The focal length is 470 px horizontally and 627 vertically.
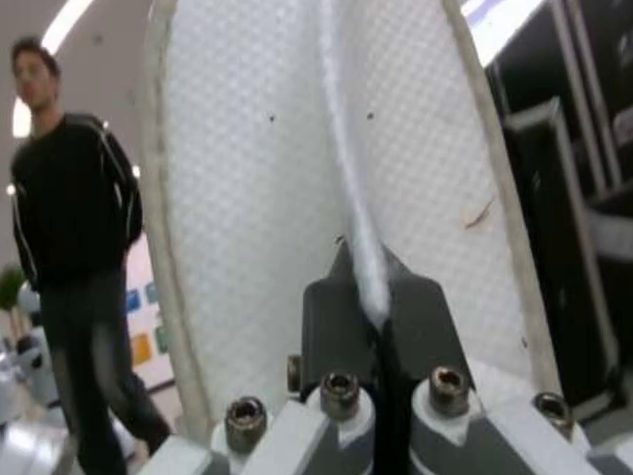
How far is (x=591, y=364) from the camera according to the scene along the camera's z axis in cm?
131.5

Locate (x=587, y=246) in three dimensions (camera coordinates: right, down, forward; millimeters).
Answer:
(804, 21, 1358)

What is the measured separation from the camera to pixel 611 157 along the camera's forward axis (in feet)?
7.734

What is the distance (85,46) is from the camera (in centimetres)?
408.0

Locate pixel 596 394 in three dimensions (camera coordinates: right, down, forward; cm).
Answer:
(81.2, 34.0, 130.5)

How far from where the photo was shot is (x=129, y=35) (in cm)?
416.9

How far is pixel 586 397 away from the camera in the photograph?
1300 mm

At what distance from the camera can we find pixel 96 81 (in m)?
4.457

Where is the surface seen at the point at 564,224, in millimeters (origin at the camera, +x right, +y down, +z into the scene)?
(730, -29, 1354)

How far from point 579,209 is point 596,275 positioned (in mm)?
155

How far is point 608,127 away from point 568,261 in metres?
1.331

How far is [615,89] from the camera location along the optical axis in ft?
7.413

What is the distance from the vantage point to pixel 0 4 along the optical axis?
11.389 feet

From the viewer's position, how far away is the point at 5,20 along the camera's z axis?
3.597 m

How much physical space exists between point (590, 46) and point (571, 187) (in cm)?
131.4
